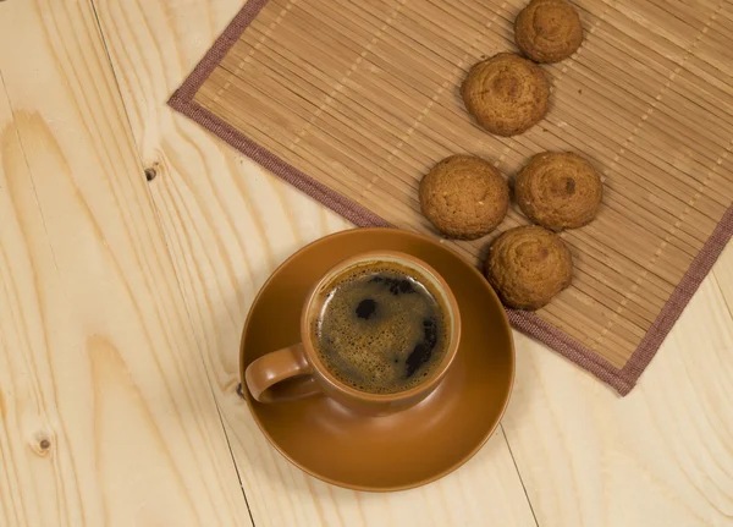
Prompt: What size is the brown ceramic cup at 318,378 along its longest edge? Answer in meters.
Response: 0.106

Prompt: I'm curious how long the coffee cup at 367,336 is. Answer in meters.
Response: 0.109

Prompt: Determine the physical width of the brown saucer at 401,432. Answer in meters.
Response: 0.138

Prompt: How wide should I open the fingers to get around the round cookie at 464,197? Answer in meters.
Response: 0.049

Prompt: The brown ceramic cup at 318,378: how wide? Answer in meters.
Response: 0.067

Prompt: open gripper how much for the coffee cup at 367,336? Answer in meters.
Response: 0.076

